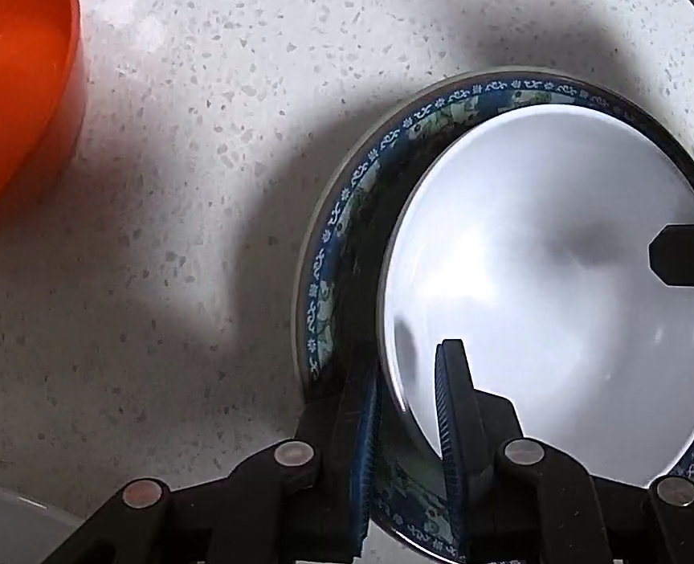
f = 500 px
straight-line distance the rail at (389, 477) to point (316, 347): no rail in this image
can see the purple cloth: false
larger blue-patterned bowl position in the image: (340, 230)
